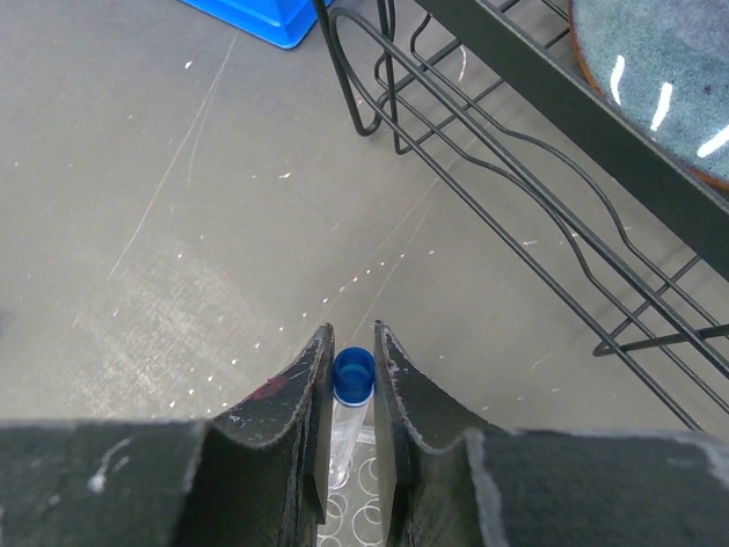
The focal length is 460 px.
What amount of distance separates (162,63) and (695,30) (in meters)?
0.308

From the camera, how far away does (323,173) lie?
26.9cm

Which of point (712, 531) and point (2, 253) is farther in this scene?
point (2, 253)

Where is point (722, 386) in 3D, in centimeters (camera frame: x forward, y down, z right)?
(21.2, 5.4, 17.0)

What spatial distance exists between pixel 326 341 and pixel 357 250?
0.129 meters

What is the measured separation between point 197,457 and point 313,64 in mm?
300

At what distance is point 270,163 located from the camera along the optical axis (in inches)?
10.82

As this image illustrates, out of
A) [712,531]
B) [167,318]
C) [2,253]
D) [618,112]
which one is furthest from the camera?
[2,253]

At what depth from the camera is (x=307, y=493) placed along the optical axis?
0.068m

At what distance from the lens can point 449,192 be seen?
0.842ft

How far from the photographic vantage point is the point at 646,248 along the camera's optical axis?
0.235m

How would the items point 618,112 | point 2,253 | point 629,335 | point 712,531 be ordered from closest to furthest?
point 712,531
point 618,112
point 629,335
point 2,253

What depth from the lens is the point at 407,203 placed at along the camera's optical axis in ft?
0.845

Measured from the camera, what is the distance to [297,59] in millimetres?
295

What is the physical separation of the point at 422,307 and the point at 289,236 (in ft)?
0.280

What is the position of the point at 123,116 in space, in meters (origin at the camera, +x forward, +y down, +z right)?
(0.298, -0.103, -0.159)

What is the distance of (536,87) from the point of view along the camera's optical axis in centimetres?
10.1

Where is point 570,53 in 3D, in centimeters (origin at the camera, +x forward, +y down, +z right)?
(26.3, -12.8, 12.1)

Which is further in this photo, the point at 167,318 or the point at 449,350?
the point at 167,318

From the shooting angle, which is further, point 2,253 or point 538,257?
point 2,253

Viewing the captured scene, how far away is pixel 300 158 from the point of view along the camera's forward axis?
27.4 centimetres

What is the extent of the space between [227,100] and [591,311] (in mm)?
250

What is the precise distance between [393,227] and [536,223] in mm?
77
